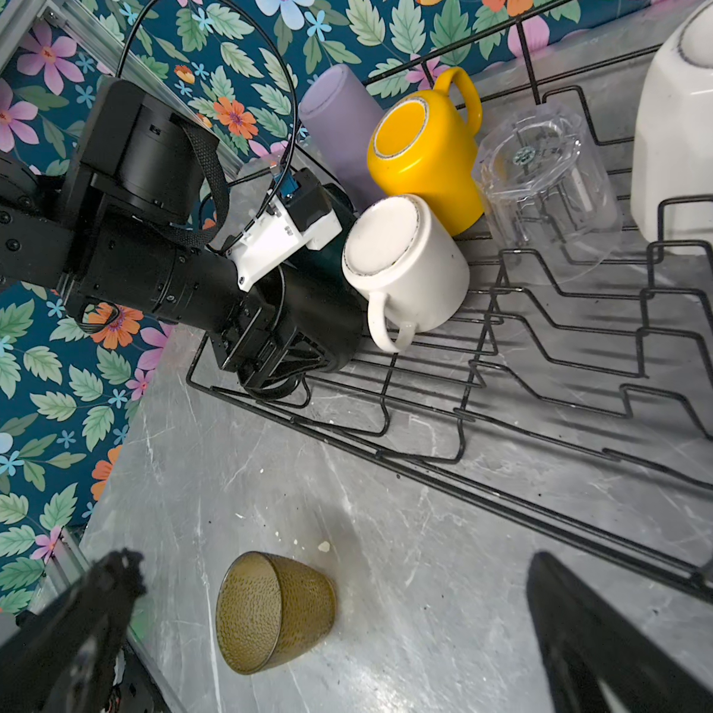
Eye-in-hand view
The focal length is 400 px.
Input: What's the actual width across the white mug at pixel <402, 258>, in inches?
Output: 3.1 in.
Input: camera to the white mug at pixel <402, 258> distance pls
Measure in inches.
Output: 11.5 in.
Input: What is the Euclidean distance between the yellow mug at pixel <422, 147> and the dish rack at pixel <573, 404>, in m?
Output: 0.204 m.
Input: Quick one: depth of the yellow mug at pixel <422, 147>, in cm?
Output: 30.4 cm.
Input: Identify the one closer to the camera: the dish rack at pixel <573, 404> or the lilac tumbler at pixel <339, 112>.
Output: The dish rack.
